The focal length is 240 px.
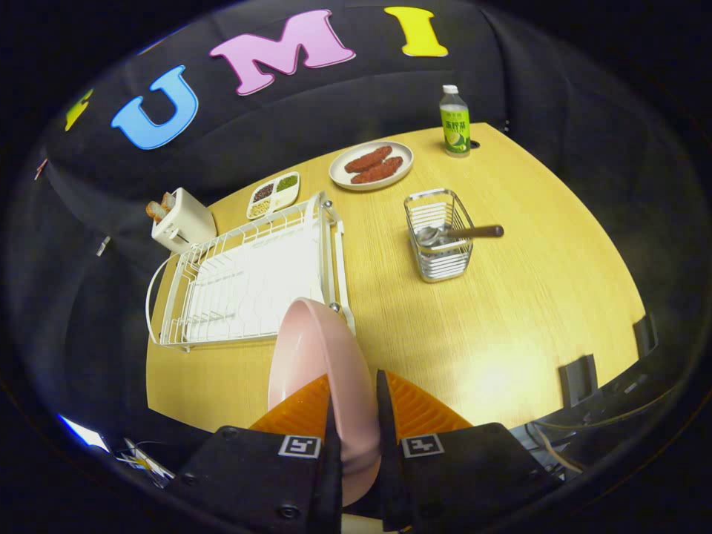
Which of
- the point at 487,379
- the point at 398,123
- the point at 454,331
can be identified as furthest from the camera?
the point at 398,123

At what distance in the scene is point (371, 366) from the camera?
289mm

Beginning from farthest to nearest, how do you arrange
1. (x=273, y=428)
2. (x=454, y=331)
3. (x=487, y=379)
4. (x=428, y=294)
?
(x=428, y=294) > (x=454, y=331) > (x=487, y=379) > (x=273, y=428)

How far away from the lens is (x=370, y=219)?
1.440 ft

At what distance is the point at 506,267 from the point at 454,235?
0.369 feet

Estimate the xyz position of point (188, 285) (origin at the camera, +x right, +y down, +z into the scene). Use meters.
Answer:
(-0.431, 0.050, 0.515)

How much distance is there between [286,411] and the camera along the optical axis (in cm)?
8.6

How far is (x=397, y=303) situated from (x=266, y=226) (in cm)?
35.9

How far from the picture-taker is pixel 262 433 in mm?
61

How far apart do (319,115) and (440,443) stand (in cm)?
80.3

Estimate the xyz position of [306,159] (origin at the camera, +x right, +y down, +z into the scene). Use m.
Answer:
(-0.163, -0.404, 0.717)

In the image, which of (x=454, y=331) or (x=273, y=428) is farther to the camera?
(x=454, y=331)

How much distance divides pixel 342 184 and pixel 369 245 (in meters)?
0.19

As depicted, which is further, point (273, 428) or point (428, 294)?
point (428, 294)

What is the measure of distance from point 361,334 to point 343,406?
24.2 cm

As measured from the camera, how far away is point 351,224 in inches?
17.59

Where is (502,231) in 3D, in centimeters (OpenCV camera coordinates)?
(13.1, -3.8, 18.8)

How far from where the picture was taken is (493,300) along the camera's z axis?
0.28 meters

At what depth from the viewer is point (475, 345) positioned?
0.26 meters

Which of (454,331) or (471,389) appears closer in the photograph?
(471,389)

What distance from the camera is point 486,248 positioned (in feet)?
1.09

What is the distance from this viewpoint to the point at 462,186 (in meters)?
0.42

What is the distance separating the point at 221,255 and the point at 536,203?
0.68 metres
